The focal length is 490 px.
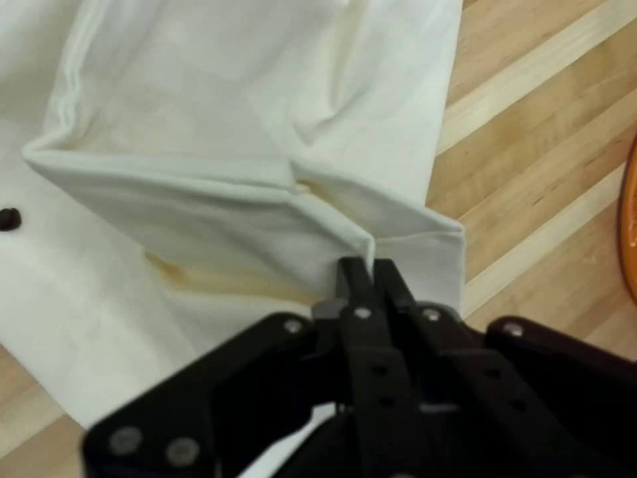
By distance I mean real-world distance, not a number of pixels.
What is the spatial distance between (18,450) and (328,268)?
0.23 meters

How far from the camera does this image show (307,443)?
0.09 m

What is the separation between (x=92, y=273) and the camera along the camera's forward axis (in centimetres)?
26.6

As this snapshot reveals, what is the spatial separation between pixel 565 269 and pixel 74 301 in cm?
39.2

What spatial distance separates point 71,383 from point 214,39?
0.21m

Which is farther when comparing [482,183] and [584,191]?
[584,191]

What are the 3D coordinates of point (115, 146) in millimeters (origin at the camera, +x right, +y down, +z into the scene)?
(-107, -49, 249)

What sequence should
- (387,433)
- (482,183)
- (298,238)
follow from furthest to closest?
1. (482,183)
2. (298,238)
3. (387,433)

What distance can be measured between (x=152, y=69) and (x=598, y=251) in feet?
1.33

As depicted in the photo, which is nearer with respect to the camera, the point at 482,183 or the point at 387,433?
the point at 387,433

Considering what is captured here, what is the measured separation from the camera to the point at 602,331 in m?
0.48

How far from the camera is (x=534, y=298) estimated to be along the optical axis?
16.94 inches

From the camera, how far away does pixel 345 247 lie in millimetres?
172

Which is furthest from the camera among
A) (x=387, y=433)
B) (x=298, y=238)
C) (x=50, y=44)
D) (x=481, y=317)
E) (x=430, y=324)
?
(x=481, y=317)

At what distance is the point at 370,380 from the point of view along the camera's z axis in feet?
0.31

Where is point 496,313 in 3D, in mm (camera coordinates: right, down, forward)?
(146, 62, 415)

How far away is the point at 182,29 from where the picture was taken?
0.826ft

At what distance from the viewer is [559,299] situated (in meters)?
0.44

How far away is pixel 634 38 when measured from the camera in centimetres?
41.3

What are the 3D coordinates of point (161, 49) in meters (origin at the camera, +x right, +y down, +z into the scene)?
(-0.082, -0.099, 0.250)

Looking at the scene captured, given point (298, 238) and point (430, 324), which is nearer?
point (430, 324)

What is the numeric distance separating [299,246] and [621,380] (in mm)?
104

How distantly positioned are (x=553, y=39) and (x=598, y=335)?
27.5cm
